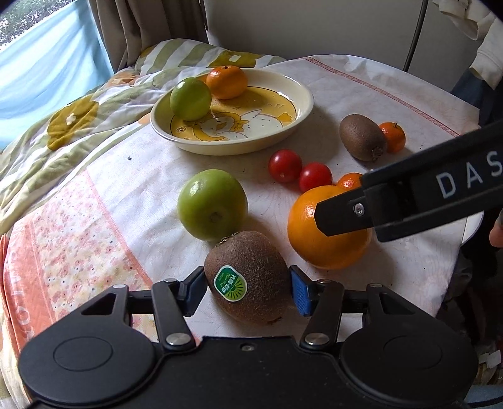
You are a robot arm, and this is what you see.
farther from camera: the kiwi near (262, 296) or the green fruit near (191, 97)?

the green fruit

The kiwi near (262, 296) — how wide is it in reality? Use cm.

approx. 4.6 centimeters

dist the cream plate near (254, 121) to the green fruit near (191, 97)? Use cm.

approx. 8.3 centimeters

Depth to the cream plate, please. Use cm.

approx. 27.0 centimeters

